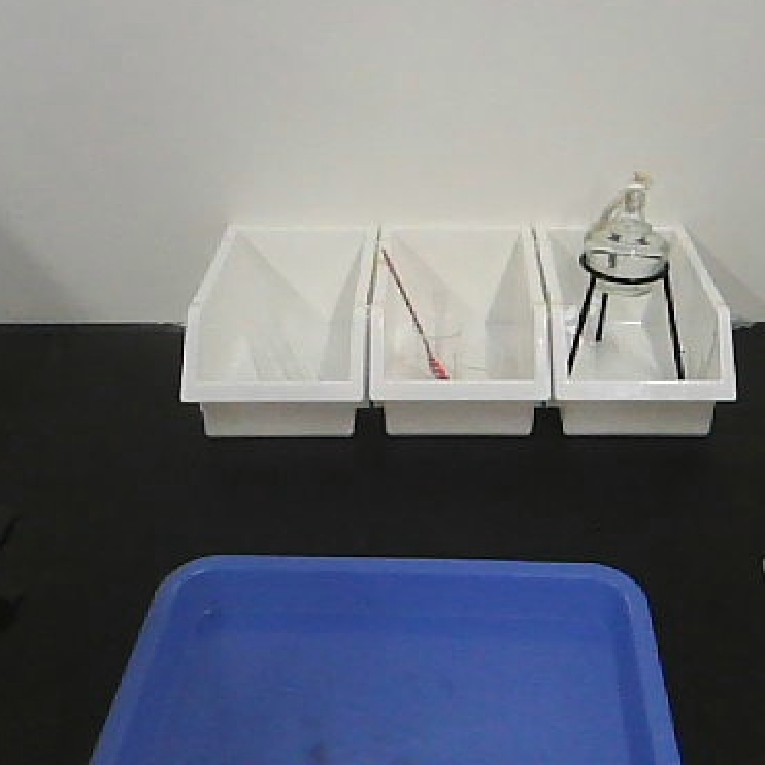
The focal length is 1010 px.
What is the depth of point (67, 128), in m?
1.007
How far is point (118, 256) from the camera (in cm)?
105.5
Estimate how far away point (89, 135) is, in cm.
100.5
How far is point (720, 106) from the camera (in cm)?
99.0
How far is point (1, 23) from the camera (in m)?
0.965
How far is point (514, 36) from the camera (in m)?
0.963
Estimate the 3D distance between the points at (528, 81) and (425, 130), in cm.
11.2
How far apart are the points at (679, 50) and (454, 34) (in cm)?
21.5
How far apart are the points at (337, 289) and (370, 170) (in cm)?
13.2
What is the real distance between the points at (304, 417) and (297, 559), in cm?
18.5
